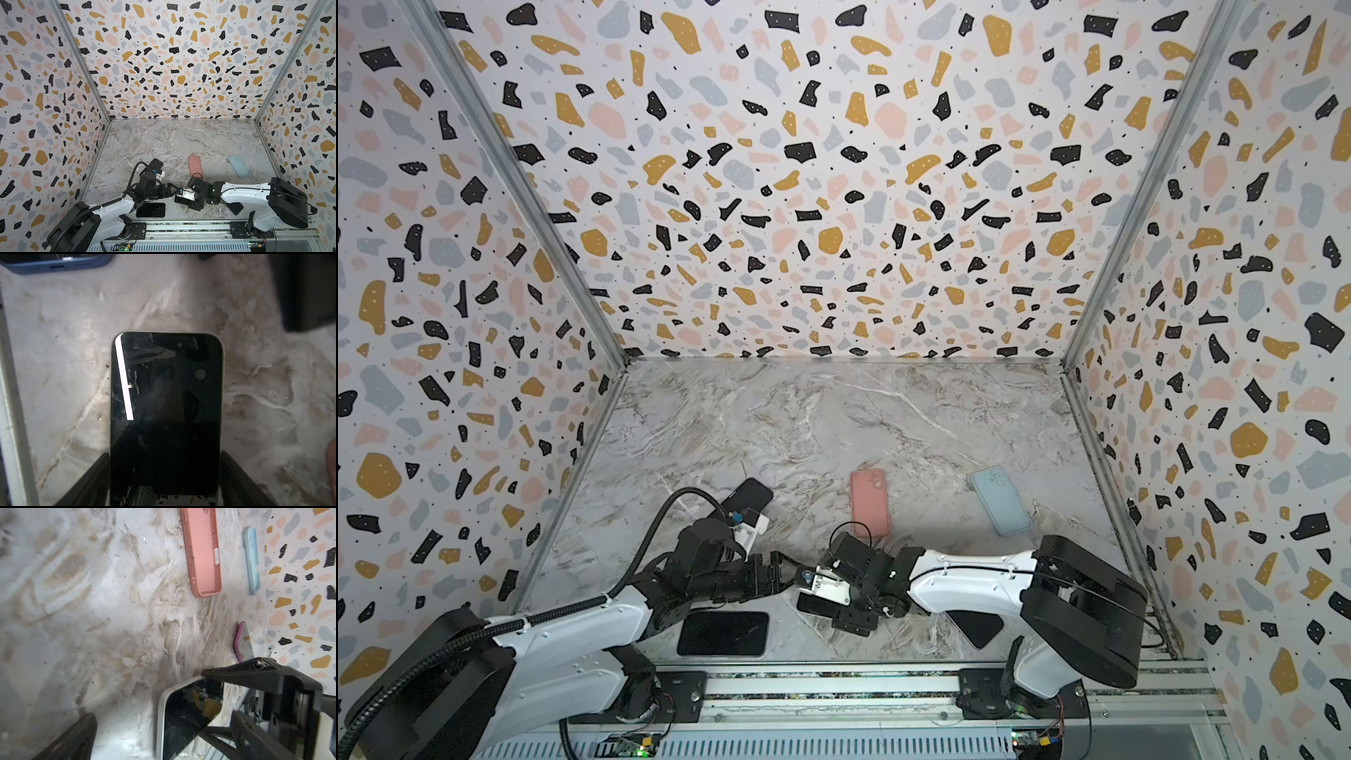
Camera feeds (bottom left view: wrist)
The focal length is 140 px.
<question>How far the fingers are from the purple case at pixel (239, 641)? Measure in centimetres.</question>
<answer>About 25.4 cm.</answer>
